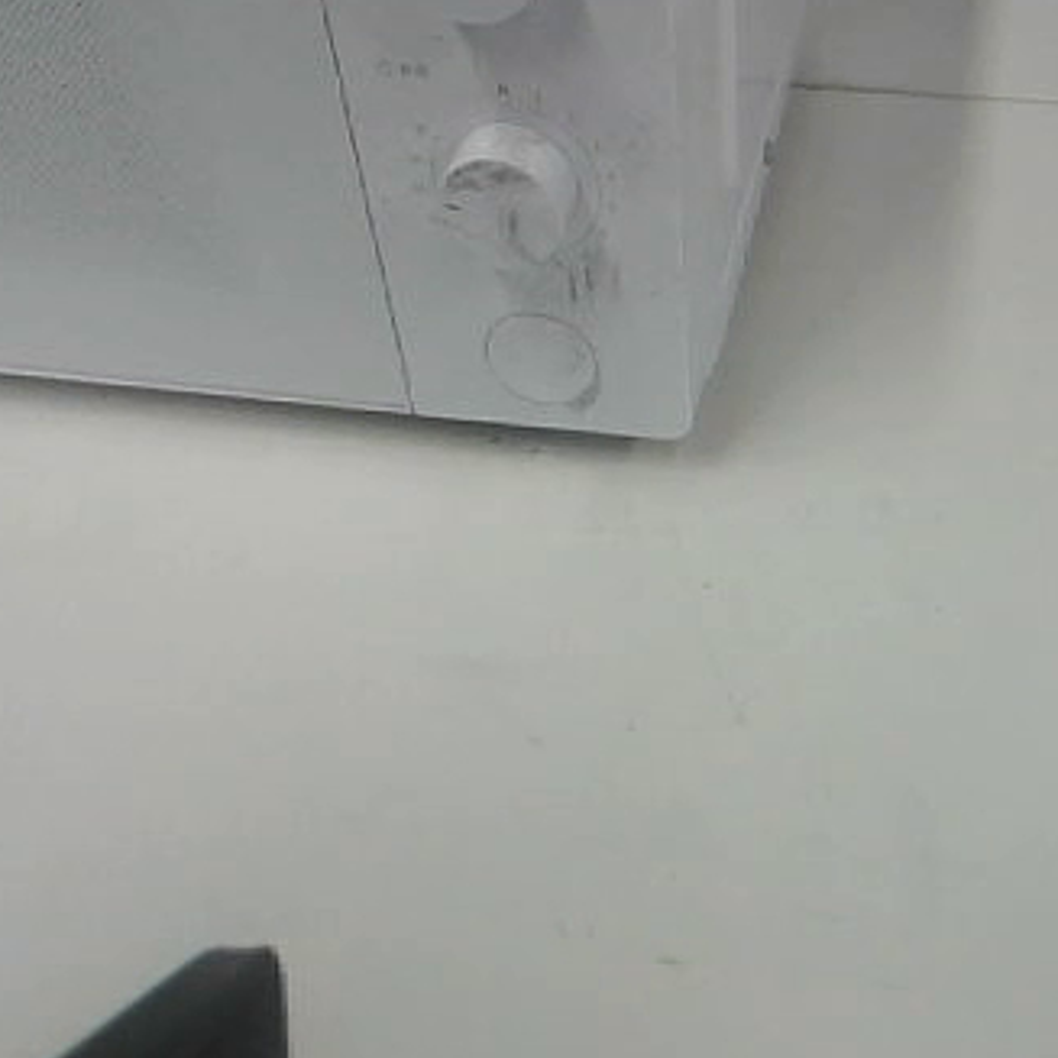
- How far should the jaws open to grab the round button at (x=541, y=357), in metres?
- 0.034 metres
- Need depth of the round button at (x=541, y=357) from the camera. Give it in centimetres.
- 50.5 centimetres
